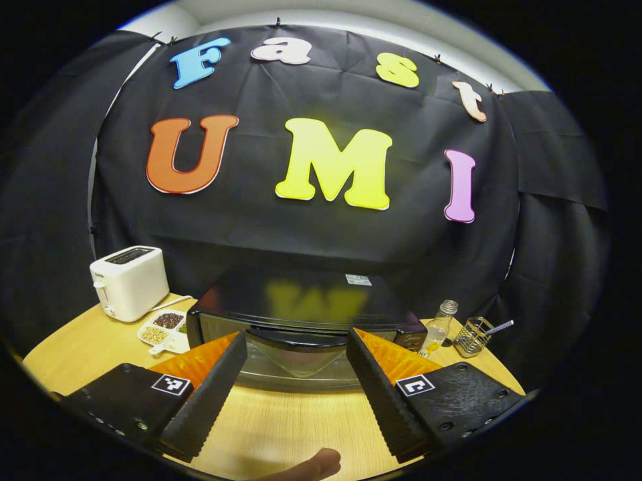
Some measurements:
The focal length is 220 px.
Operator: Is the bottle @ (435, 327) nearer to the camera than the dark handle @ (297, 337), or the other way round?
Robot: the dark handle
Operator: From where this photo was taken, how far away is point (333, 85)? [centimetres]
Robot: 53 centimeters
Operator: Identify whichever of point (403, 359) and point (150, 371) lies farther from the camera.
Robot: point (403, 359)
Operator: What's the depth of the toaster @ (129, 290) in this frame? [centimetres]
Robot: 32 centimeters
